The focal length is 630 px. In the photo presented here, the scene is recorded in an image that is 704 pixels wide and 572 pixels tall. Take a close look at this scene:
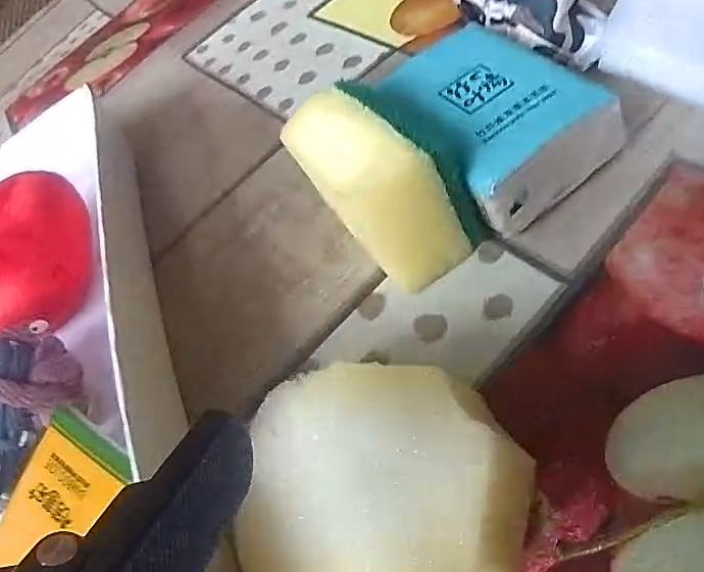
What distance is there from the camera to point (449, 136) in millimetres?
172

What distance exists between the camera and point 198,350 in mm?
202

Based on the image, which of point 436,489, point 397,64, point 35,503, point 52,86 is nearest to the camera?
point 436,489

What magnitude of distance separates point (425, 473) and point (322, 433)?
2.5 cm

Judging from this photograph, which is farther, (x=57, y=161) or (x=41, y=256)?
(x=57, y=161)

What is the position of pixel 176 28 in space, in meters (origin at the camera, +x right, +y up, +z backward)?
(-0.114, 0.151, -0.352)

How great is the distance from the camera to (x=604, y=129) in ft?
0.53

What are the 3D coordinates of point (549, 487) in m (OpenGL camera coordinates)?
(0.043, -0.047, -0.134)

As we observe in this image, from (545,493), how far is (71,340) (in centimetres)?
18.0

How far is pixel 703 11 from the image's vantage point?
0.553ft

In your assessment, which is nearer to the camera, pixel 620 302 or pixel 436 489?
pixel 436 489

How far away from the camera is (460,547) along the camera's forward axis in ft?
0.38

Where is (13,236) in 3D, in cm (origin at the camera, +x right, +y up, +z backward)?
(-12.4, 1.5, -20.4)

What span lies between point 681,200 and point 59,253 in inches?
8.15

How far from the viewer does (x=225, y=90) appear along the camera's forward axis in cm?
28.7

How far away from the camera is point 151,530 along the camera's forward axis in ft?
0.27

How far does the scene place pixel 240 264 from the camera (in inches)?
8.52

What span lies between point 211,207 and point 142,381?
0.09 meters

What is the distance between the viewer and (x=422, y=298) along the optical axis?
179 millimetres

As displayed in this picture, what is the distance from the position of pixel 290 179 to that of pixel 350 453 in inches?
5.01

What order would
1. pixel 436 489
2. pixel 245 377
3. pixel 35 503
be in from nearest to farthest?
pixel 436 489 < pixel 35 503 < pixel 245 377

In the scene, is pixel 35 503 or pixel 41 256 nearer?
pixel 35 503

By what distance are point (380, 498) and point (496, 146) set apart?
95mm
